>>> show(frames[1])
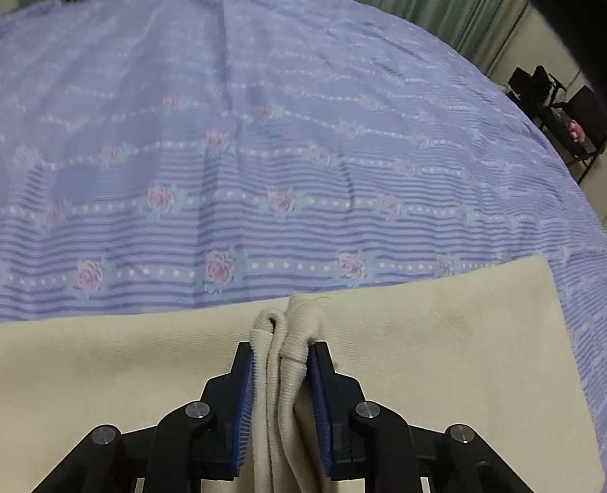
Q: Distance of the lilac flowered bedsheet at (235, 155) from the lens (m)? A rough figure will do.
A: about 0.23 m
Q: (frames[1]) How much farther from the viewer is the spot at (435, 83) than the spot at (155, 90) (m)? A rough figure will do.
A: about 0.22 m
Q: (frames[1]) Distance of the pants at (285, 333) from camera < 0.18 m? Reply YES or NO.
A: YES
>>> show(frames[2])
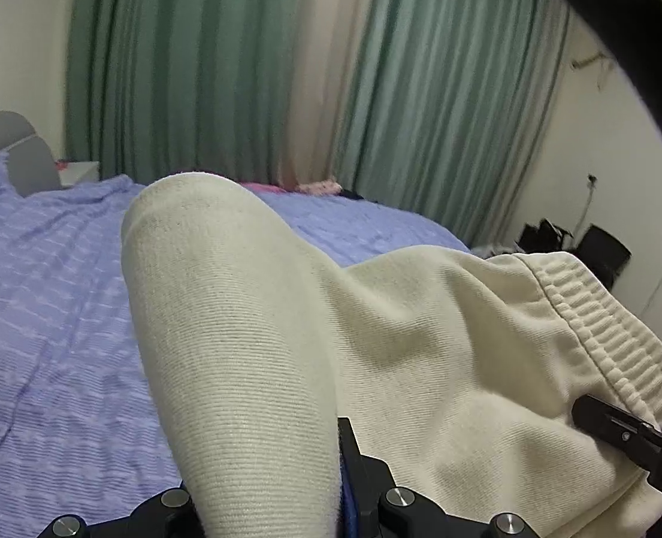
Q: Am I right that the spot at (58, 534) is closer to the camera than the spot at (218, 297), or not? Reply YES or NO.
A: YES
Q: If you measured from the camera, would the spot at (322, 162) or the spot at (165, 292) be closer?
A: the spot at (165, 292)
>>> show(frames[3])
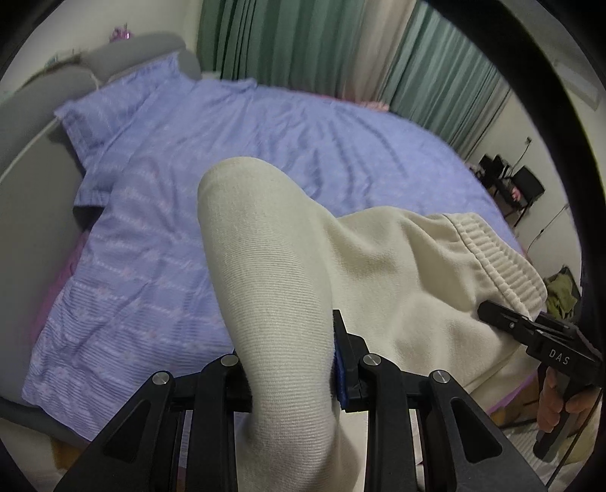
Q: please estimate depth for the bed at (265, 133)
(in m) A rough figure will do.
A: about 0.73 m
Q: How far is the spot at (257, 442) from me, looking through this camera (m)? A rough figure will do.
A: about 0.07 m
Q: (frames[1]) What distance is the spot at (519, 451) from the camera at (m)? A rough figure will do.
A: about 0.15 m
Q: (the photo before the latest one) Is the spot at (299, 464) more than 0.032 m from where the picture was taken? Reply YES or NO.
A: YES
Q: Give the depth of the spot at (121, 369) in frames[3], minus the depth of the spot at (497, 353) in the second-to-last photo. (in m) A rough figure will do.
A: 0.10 m
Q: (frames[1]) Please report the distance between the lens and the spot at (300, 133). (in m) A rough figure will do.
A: about 0.26 m
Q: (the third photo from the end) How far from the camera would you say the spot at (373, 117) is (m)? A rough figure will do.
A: about 0.31 m
